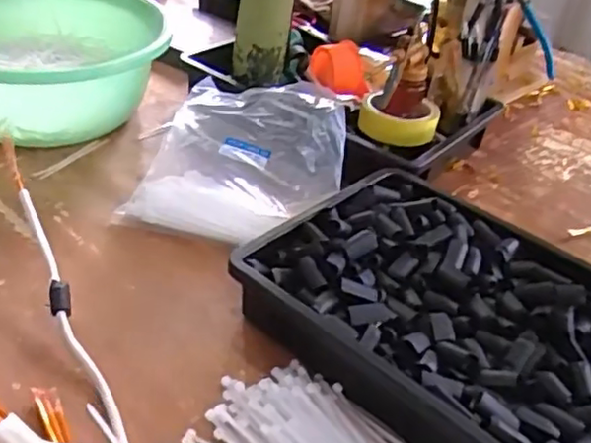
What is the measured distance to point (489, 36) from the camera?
2.556 ft

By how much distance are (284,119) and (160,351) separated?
30.4 cm

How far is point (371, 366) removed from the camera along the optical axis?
460mm

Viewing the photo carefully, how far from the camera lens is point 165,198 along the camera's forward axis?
64.9 centimetres

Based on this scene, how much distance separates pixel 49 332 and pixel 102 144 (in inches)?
11.78

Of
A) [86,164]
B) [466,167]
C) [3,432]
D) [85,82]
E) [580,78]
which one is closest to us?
[3,432]

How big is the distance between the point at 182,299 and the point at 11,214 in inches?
8.16

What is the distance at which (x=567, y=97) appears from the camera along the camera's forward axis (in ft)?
3.45

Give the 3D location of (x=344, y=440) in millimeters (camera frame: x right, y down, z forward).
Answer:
(34, 155, 467)

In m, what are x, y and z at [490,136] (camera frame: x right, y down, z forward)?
(0.265, -0.117, 0.901)

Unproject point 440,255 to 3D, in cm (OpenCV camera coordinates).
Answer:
(12.7, 2.9, 58.2)

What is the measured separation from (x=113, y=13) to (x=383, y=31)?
1.694ft

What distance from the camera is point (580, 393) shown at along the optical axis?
0.49 meters

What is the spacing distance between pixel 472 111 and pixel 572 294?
0.34m

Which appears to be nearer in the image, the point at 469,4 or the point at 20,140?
the point at 20,140

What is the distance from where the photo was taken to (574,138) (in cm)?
94.5

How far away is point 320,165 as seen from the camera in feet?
2.35

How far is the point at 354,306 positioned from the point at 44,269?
0.28 metres

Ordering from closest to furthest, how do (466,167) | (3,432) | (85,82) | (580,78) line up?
(3,432) → (85,82) → (466,167) → (580,78)

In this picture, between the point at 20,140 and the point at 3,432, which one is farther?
the point at 20,140

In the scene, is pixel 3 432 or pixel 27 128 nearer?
pixel 3 432

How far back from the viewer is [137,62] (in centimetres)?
70.0

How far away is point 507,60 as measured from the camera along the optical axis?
1.03 meters
